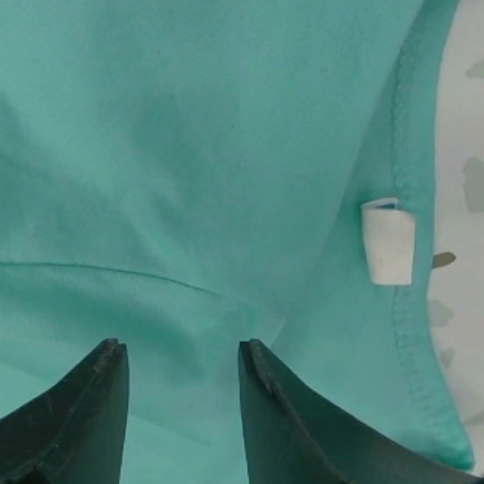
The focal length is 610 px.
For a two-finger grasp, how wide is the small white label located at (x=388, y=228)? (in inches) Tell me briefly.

Just about 0.7 in.

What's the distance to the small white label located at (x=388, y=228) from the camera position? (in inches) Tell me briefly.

I'd say 8.0 in.

